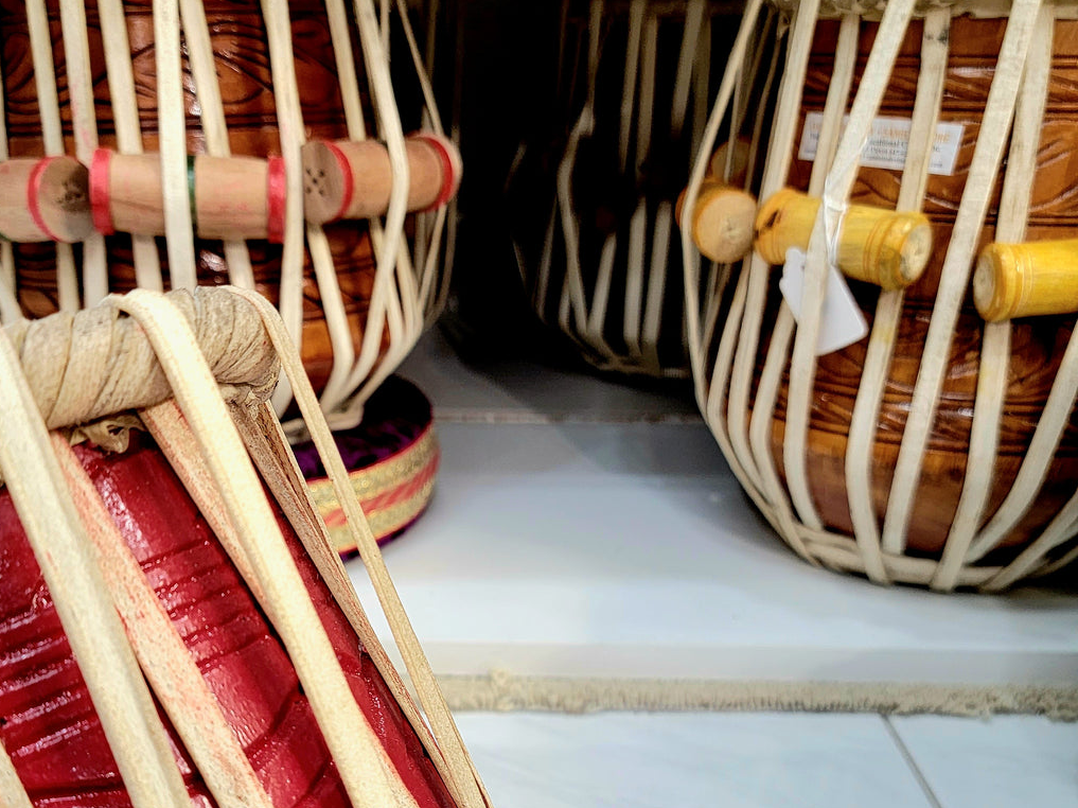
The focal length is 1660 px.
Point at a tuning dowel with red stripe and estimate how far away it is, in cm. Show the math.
Position in the image: (209, 193)
Endpoints: (90, 190), (286, 200)
Apparent size = sqrt((286 - 90)**2 + (200 - 190)**2) = 196 px
Actual size ~ 7.9 cm
Depth = focal length * actual size / apparent size = 1660 * 7.9 / 196 = 66.9 cm
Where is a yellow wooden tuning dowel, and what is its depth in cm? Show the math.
Position in the image: (858, 238)
Endpoints: (756, 218), (931, 255)
Apparent size = sqrt((931 - 756)**2 + (255 - 218)**2) = 179 px
Actual size ~ 7.2 cm
Depth = focal length * actual size / apparent size = 1660 * 7.2 / 179 = 66.8 cm
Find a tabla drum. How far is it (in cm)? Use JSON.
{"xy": [190, 112], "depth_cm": 67.6}
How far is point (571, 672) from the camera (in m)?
0.722
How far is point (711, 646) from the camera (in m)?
0.714
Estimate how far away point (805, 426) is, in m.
0.725
